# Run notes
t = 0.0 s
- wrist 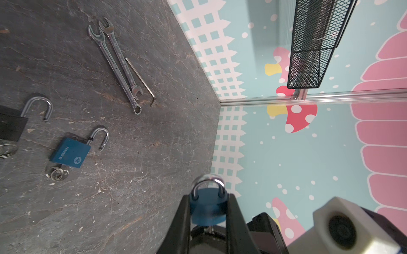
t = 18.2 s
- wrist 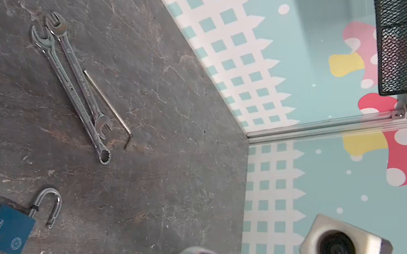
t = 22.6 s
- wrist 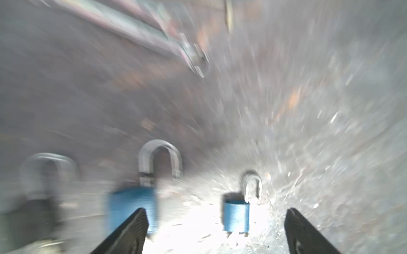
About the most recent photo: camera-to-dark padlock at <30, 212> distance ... 136 millimetres
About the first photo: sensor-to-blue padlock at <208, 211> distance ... 80 millimetres
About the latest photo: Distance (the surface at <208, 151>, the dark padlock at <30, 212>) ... 146 millimetres
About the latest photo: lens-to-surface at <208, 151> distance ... 160 millimetres
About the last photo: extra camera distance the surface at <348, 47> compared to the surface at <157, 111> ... 26 millimetres
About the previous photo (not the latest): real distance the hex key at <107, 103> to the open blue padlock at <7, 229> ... 193 millimetres
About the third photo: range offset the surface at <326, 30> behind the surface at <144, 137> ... 25 millimetres
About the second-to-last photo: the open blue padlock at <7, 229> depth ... 238 millimetres
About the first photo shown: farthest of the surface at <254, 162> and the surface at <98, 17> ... the surface at <254, 162>
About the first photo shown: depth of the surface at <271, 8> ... 437 millimetres
